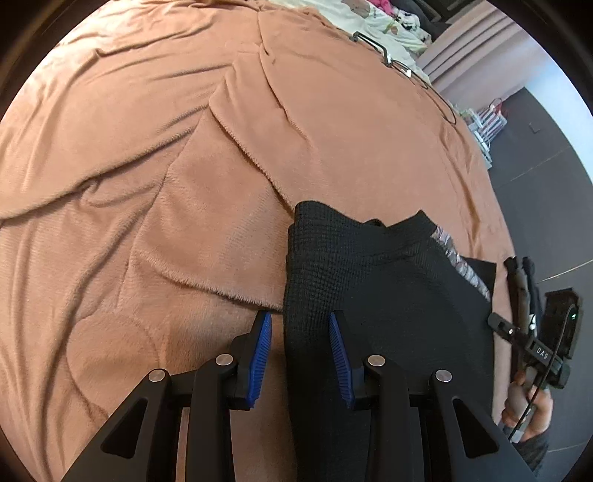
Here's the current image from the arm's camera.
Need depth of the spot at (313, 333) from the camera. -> 11.3 cm.
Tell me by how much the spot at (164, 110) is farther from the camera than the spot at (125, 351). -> 4.7 cm.
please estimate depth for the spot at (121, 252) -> 9.0 cm.
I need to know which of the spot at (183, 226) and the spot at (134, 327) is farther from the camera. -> The spot at (183, 226).
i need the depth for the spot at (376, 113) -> 25.7 cm.
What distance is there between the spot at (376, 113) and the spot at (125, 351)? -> 35.5 cm.
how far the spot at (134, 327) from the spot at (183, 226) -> 5.7 cm.
